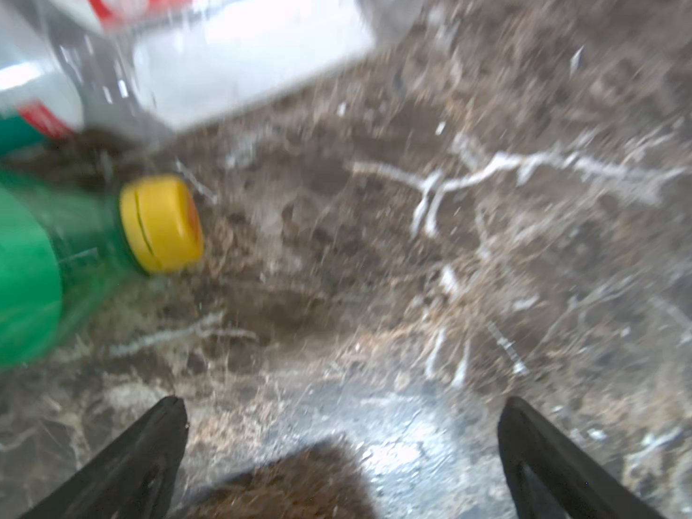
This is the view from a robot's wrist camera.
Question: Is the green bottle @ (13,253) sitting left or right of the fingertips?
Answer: left

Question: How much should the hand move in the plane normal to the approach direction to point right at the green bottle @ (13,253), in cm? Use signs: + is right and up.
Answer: [-9.3, 4.3]

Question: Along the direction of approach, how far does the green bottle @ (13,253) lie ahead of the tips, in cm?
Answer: 1.6

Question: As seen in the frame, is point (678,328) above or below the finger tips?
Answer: above

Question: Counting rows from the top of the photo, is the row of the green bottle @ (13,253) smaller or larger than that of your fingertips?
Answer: smaller

